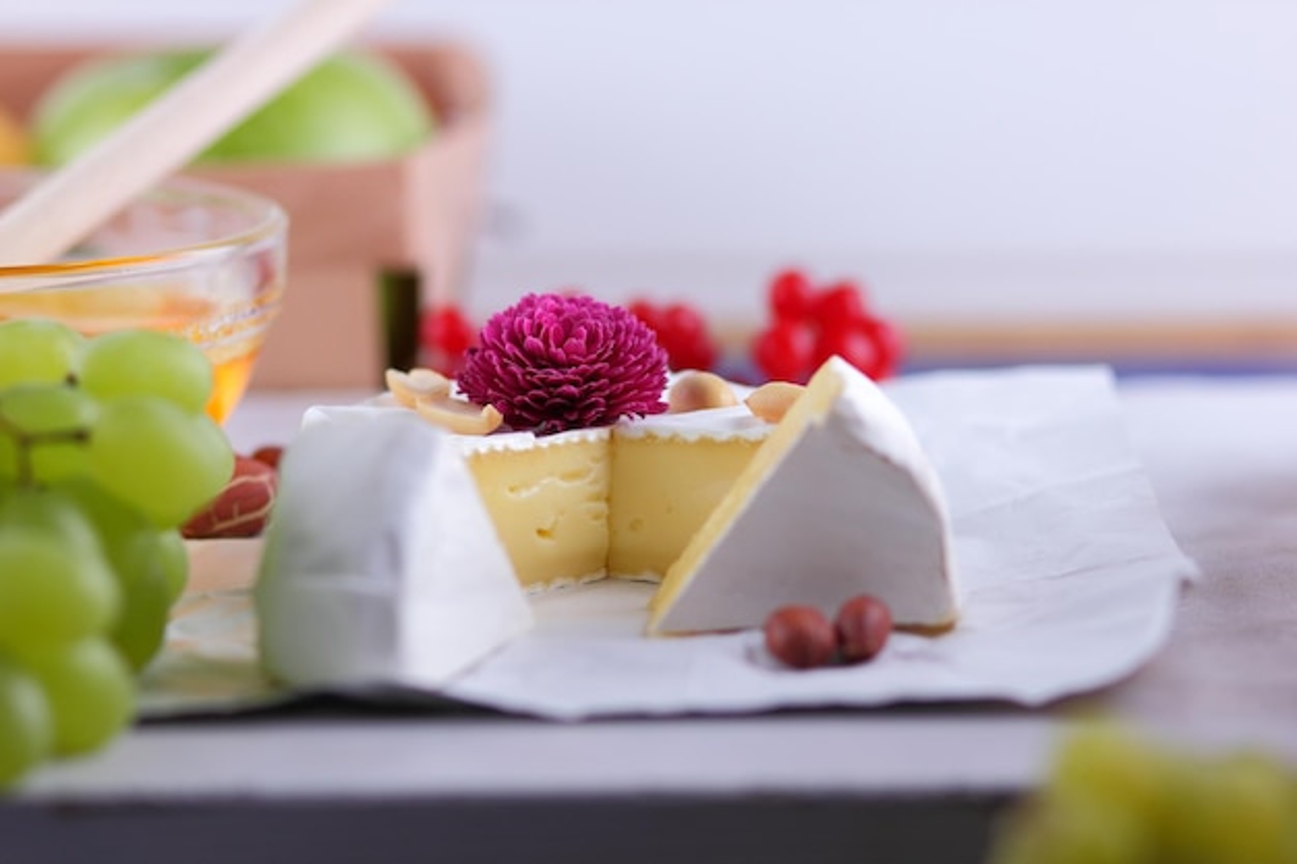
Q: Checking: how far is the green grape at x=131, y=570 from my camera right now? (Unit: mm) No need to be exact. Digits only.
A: 521
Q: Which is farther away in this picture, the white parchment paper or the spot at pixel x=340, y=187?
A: spot at pixel x=340, y=187
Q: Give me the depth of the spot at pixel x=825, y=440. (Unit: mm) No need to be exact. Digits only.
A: 555
